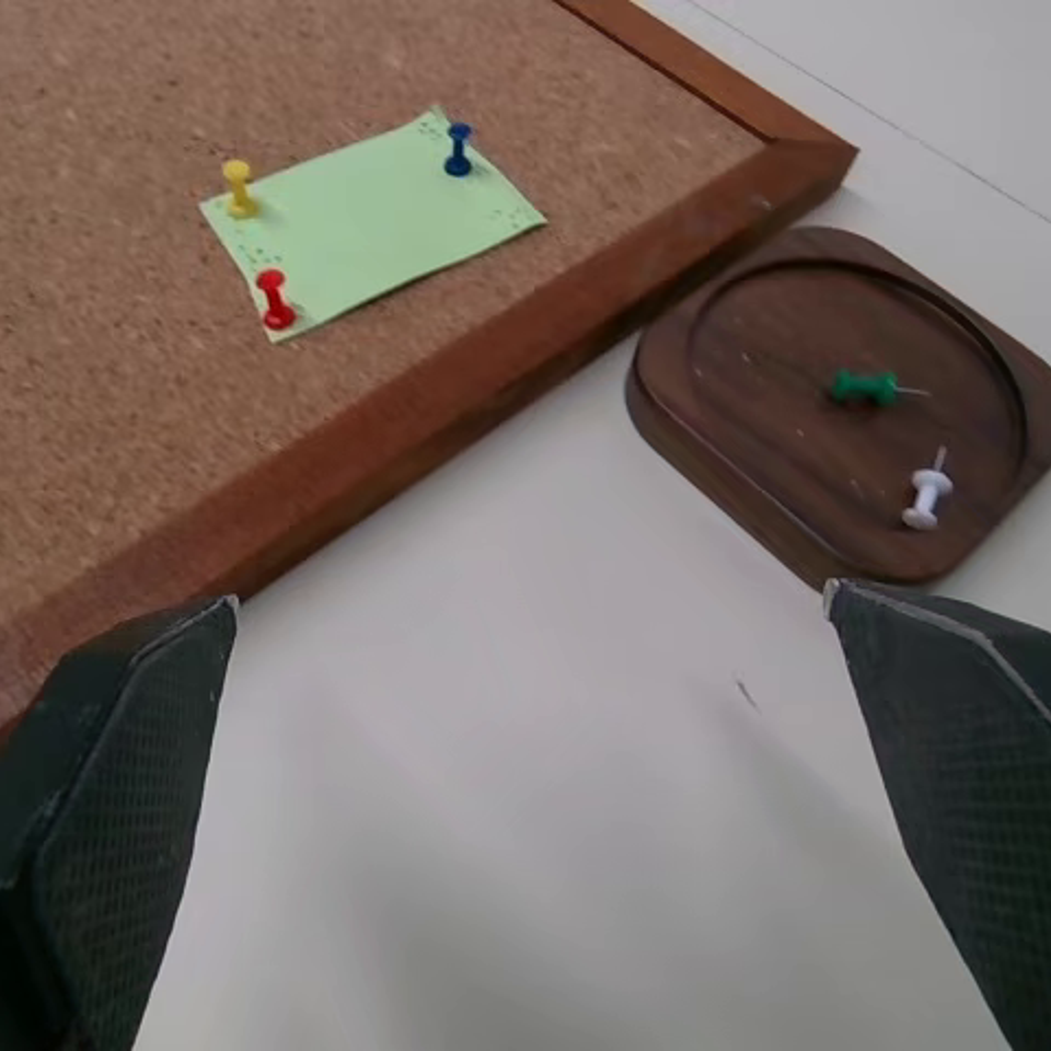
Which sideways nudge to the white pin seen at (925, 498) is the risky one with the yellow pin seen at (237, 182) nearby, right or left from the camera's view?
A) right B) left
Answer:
B
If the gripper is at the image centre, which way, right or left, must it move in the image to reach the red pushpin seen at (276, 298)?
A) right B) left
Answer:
B
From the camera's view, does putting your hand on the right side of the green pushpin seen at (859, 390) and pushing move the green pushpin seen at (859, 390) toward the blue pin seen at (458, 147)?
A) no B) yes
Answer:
B
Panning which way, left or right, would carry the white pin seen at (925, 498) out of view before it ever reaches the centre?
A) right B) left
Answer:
B
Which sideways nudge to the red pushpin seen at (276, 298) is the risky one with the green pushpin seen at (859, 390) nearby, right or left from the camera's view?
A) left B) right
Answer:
B
